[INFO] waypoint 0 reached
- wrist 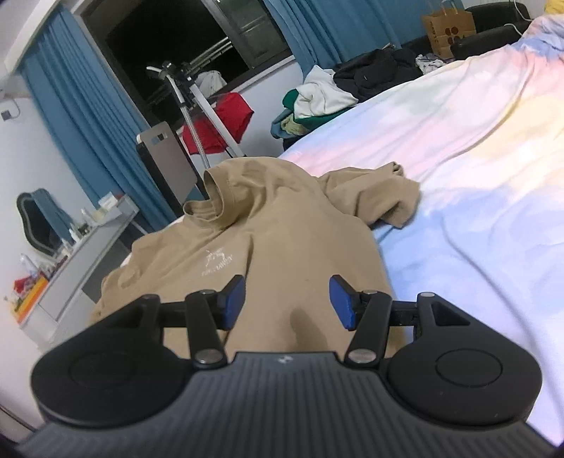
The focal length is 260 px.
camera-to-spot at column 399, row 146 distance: 323 millimeters
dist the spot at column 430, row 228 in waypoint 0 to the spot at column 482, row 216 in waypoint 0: 49 millimeters
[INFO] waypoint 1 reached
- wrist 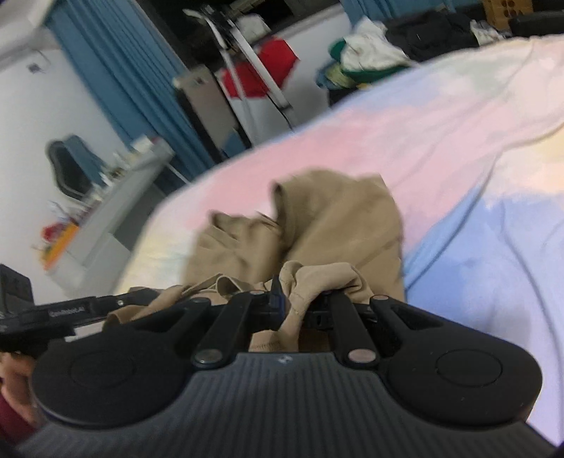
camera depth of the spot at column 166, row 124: 2099 millimeters
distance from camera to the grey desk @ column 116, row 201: 1294 millimeters
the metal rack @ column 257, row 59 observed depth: 972 millimeters
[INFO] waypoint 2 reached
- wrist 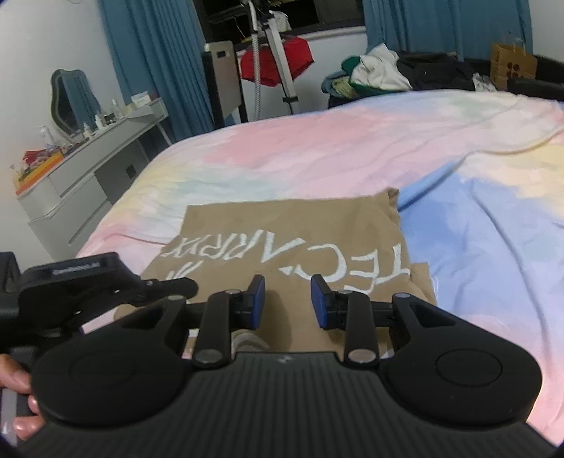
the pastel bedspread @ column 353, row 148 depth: 420 millimeters
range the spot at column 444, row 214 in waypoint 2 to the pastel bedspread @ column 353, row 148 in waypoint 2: 209 millimeters
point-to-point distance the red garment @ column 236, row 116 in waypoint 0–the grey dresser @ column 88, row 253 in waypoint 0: 1210 millimeters
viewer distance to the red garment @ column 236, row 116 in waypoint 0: 1297 millimeters
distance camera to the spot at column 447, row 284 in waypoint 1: 173 millimeters
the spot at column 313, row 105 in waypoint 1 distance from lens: 1645 millimeters
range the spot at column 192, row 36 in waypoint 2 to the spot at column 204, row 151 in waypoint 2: 1854 millimeters
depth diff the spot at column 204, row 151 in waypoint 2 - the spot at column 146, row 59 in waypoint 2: -1253 millimeters
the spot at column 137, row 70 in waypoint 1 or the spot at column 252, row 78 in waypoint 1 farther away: the spot at column 137, row 70 in waypoint 1
